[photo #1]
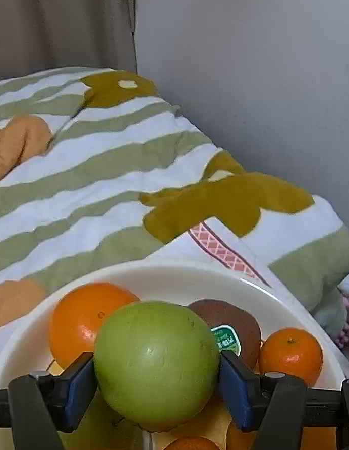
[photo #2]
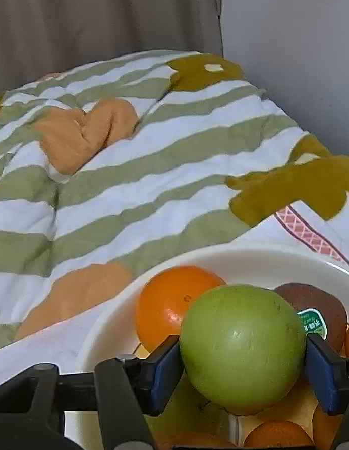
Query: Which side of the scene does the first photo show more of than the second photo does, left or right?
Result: right
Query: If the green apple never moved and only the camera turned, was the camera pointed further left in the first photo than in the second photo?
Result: no
